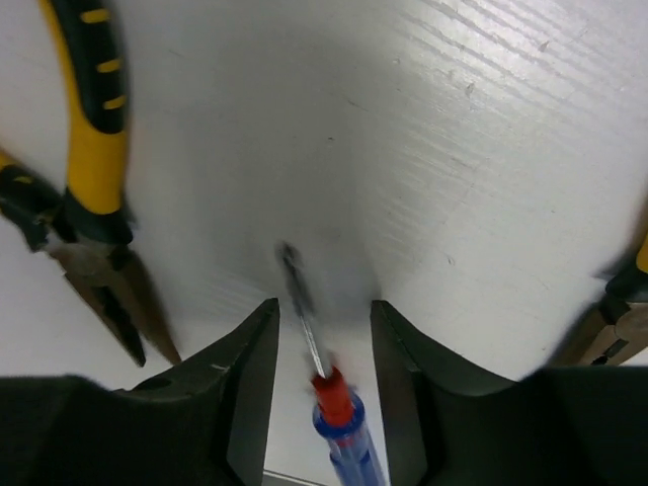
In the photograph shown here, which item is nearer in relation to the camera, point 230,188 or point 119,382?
point 230,188

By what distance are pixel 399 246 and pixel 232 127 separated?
65mm

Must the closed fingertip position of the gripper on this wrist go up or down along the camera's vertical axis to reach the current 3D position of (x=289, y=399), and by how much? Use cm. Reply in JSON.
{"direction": "down", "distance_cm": 5.0}

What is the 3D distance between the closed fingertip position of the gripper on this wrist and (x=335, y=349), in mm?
28

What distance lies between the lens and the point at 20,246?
14.1 cm

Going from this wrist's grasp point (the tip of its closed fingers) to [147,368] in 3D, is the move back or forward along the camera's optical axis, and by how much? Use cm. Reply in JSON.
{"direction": "forward", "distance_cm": 3.1}

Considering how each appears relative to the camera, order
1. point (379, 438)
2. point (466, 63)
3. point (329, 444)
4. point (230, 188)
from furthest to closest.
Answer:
point (379, 438) → point (329, 444) → point (230, 188) → point (466, 63)

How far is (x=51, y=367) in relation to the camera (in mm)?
182

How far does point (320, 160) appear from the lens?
0.387 ft

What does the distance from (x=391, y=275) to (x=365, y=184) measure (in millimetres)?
38

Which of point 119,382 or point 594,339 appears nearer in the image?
point 594,339

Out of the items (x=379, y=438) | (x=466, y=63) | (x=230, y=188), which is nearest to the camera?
(x=466, y=63)

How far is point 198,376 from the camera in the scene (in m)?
0.079

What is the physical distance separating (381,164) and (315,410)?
124 millimetres

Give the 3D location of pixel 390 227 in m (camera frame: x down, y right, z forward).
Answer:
(-0.006, 0.020, 0.131)

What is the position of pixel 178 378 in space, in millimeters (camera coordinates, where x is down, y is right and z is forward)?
(26, -29, 77)

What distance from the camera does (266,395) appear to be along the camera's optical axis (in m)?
0.115

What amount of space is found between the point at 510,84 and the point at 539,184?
0.033 metres

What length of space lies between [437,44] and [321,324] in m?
0.106

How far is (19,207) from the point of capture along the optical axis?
11.8cm

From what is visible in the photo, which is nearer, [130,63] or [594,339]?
[130,63]

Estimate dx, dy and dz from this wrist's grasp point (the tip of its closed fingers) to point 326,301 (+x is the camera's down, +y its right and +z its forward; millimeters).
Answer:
(-2, 1, 2)

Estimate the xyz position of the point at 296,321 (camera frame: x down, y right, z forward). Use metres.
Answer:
(0.030, -0.013, 0.158)

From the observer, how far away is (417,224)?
129mm

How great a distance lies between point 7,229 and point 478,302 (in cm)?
17.0

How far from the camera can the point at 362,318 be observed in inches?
6.13

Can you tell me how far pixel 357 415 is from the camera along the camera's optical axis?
174 millimetres
